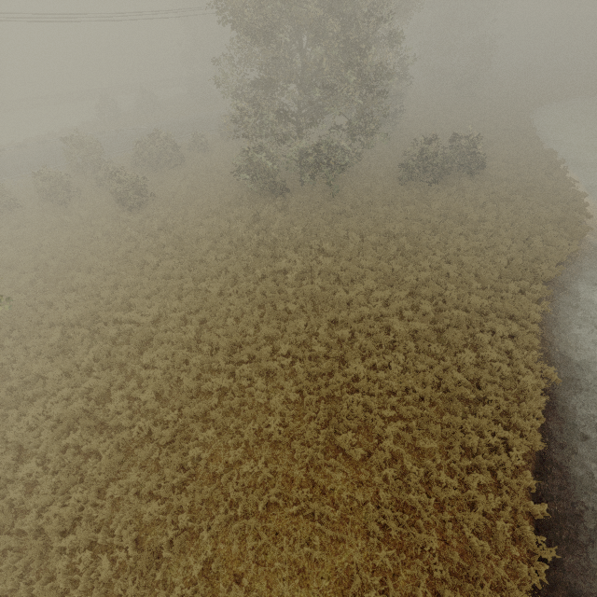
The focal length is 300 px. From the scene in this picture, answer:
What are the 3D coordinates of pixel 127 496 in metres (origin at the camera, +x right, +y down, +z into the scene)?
(-5.27, 6.11, 9.20)

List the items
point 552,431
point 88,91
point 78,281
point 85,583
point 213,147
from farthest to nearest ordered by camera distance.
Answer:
1. point 88,91
2. point 213,147
3. point 78,281
4. point 552,431
5. point 85,583

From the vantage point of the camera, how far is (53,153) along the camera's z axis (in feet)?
105

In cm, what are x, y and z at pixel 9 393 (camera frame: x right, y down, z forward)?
(-1159, 380, 1198)

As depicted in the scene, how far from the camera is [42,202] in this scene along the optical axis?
23.6 meters

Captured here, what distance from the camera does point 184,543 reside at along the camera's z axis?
851cm

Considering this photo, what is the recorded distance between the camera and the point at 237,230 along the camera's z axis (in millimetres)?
19359

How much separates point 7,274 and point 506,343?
25.8 m

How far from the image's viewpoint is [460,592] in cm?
764

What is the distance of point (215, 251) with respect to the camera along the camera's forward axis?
1822cm

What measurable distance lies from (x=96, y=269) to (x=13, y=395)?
26.9 feet

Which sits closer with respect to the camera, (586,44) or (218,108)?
(218,108)

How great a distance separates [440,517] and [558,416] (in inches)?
240

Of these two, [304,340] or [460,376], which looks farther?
[304,340]

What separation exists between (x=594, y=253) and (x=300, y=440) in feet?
67.2

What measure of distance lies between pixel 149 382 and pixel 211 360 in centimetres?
244

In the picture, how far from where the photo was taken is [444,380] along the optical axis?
11664 mm

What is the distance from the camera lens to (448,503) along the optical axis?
901 cm

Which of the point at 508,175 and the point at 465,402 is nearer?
the point at 465,402

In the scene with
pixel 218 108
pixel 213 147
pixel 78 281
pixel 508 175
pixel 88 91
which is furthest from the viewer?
pixel 88 91

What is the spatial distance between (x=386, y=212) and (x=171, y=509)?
2008 centimetres

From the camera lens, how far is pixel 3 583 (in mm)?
8016
